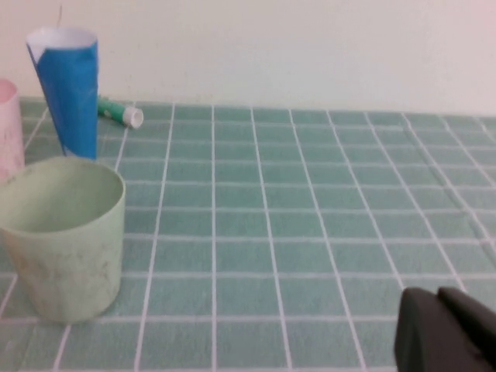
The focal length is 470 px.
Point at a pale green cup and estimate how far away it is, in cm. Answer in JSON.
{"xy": [63, 237], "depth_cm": 26.1}
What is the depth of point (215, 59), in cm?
57.9
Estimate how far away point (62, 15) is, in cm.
53.9
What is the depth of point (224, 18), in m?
0.55
